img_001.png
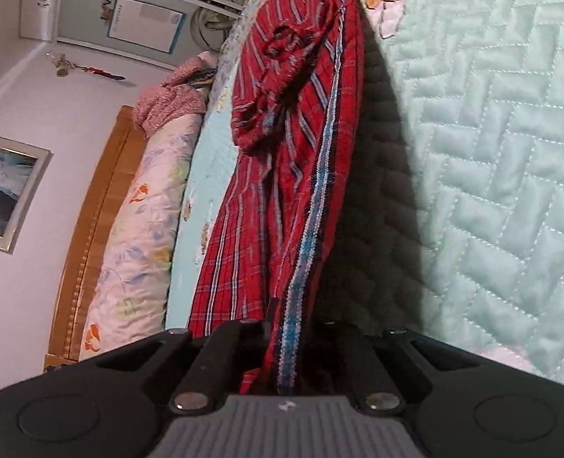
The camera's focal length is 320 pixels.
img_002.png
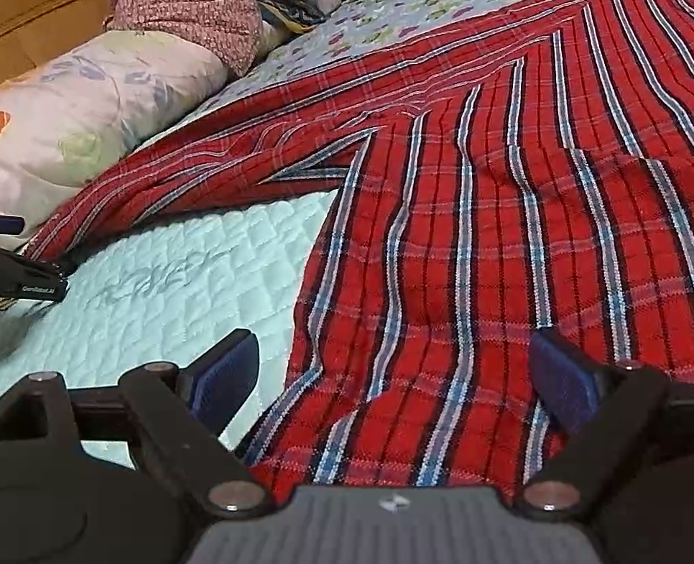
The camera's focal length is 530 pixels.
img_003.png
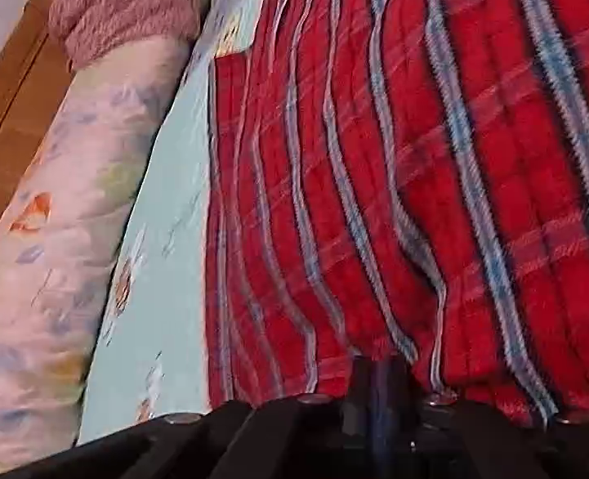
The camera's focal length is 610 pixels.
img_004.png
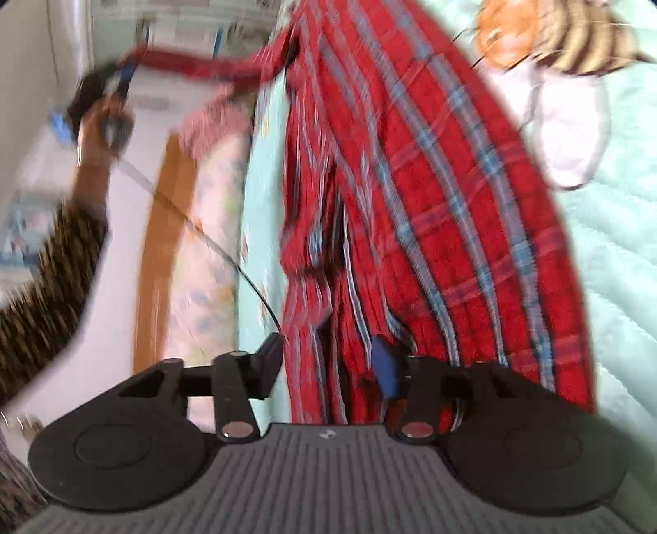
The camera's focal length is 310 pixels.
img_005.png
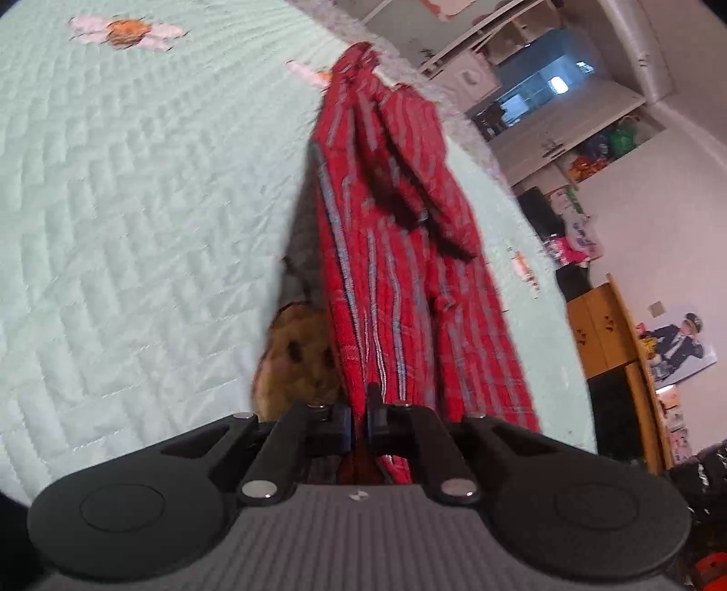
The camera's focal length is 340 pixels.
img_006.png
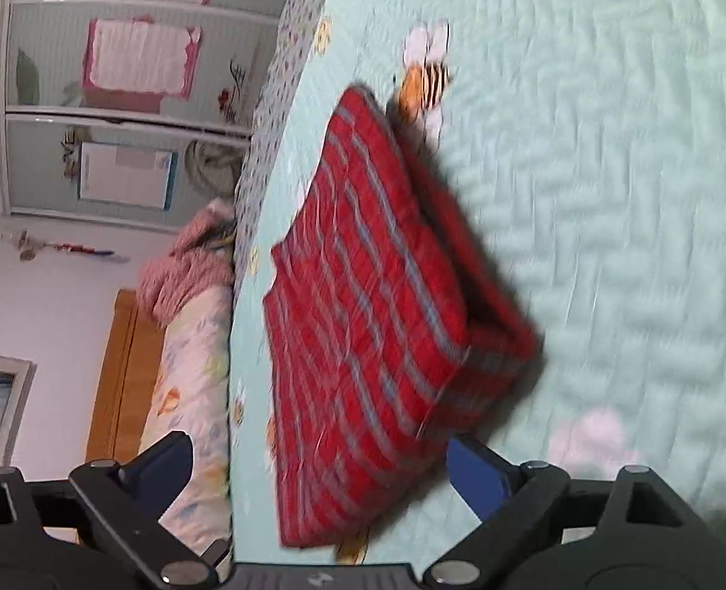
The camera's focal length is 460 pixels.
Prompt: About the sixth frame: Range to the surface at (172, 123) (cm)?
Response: 227.6

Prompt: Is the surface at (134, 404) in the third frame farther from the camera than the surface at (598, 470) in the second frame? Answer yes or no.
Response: yes

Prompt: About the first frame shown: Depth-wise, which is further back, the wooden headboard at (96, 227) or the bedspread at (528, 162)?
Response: wooden headboard

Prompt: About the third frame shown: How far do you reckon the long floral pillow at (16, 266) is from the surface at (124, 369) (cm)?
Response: 38.8

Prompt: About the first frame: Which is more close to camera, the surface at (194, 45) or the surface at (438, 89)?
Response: surface at (438, 89)

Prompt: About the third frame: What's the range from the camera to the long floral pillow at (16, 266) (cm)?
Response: 94.1

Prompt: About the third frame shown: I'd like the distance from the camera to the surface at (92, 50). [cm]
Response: 125.2

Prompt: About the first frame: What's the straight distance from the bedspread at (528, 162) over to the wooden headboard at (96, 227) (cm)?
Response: 177.0

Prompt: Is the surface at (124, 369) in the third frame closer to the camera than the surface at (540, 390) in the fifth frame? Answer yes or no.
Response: no

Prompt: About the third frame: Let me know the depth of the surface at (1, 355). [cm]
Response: 85.7

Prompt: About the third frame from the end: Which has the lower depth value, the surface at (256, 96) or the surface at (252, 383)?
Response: surface at (252, 383)

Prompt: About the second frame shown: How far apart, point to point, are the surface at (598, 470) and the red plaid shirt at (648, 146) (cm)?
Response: 15.6

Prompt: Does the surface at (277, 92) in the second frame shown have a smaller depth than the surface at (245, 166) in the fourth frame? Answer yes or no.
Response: yes

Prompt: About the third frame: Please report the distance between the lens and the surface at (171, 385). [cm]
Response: 47.7

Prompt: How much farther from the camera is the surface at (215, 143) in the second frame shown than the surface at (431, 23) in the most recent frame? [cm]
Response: 6.7

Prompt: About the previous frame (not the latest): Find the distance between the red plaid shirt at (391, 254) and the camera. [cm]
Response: 28.5

